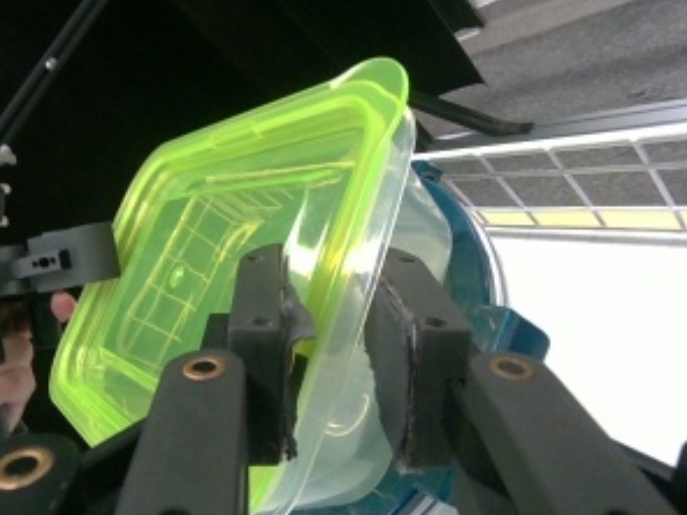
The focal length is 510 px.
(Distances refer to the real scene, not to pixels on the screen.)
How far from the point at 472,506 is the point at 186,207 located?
0.166m

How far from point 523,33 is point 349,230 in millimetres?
1764

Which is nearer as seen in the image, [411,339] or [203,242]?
[411,339]

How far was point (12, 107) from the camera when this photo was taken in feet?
3.012

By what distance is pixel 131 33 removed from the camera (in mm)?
1101

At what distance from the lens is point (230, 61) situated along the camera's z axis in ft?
4.211

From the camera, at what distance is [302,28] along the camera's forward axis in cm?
132.5

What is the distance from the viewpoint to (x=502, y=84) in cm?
160.9

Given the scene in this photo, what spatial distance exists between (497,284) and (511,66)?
1649 millimetres

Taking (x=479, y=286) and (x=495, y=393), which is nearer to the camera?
(x=495, y=393)

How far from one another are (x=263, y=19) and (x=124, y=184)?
0.558 m

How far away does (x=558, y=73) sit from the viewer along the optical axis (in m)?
1.466

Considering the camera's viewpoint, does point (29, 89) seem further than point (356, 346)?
Yes

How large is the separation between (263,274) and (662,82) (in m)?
1.411

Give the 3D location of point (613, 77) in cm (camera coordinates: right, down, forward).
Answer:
(66.2, -44.5, 132.8)

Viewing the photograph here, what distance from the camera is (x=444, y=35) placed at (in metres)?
1.504

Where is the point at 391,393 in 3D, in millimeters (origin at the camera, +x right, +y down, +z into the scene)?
(8, 23, 85)

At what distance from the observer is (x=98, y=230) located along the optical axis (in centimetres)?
19.5

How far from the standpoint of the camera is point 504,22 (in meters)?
1.716

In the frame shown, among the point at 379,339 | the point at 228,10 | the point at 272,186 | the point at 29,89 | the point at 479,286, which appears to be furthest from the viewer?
the point at 228,10

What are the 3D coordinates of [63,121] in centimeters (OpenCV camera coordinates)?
(-59.9, -29.2, 101.7)

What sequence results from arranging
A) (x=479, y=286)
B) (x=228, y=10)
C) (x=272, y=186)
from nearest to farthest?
(x=479, y=286) < (x=272, y=186) < (x=228, y=10)

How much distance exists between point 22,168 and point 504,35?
1.477 meters
